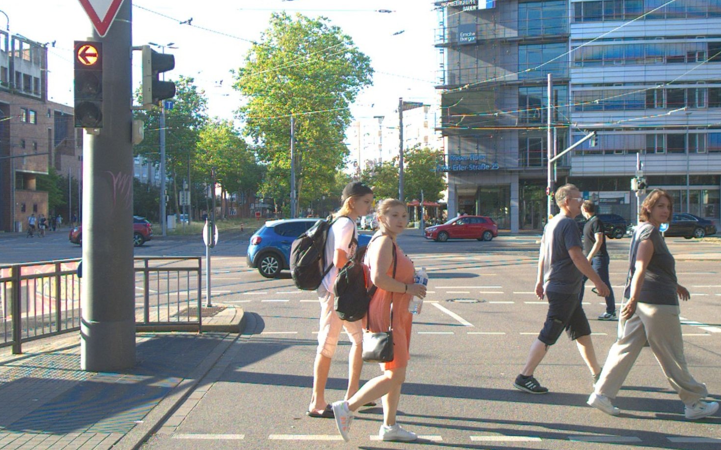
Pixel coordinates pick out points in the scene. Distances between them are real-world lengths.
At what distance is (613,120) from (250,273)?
46.1 meters

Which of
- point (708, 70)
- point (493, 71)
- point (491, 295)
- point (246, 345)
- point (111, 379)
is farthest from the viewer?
point (493, 71)

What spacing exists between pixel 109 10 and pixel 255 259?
13.1 meters

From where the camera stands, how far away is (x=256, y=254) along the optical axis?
20.5 m

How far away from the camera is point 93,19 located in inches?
310

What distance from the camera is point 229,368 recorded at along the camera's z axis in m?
8.29

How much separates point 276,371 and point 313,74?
193 feet

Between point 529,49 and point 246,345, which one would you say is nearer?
point 246,345

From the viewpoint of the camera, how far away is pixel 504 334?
10.5 m

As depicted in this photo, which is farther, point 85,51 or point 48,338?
point 48,338

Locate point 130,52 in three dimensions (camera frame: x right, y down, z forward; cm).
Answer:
(-230, -165, 797)

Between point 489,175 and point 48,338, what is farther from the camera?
point 489,175

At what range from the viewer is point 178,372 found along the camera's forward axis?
311 inches

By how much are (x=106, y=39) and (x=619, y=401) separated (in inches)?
228

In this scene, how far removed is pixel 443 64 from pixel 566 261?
58796 mm

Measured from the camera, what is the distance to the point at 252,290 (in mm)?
17313

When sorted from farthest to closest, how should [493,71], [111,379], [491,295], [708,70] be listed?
[493,71] > [708,70] > [491,295] > [111,379]

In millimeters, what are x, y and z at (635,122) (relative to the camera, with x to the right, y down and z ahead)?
(20870, -7399, 59940)

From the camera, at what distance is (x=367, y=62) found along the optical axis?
74.4 m

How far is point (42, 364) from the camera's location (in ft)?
26.7

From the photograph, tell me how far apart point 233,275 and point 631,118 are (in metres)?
46.6

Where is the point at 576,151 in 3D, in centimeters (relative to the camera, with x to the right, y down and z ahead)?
(1666, -541, 6081)

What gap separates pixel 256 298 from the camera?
15.5 m
